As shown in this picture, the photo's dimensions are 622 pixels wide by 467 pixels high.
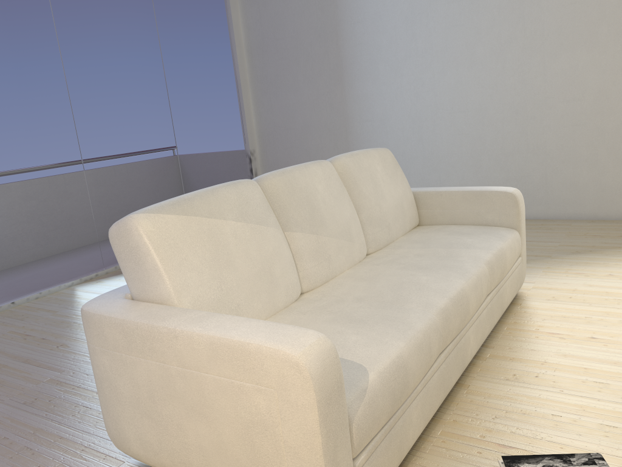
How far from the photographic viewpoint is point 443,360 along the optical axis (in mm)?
1882

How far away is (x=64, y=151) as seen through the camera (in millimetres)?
4070

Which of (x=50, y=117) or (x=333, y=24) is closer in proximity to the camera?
(x=50, y=117)

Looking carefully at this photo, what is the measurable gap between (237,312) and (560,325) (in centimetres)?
157

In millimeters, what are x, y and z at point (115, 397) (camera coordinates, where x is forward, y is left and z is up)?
(1637, 593, -499)

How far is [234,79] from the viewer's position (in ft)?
18.6

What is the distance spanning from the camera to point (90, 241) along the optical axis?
428 centimetres

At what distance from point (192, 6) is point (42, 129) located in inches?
80.1

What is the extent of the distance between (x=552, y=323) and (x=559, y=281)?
62 cm

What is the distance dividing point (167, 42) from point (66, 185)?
1.68m

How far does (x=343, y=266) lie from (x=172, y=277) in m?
0.92

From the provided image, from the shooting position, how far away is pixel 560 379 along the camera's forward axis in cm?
202

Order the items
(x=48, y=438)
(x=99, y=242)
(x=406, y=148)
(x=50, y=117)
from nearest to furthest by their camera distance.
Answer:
(x=48, y=438) < (x=50, y=117) < (x=99, y=242) < (x=406, y=148)

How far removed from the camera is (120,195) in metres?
4.50

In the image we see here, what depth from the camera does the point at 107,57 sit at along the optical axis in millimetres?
4364

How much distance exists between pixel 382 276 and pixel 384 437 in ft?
2.70

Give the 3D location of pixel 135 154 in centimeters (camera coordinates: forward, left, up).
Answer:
(462, 150, 67)

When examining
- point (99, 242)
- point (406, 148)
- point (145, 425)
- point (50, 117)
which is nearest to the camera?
point (145, 425)

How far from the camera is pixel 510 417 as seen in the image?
182 cm

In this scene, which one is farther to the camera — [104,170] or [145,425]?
[104,170]

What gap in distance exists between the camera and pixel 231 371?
131 cm

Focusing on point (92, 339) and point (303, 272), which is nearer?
point (92, 339)

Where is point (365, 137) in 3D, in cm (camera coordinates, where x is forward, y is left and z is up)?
(520, -53, 93)
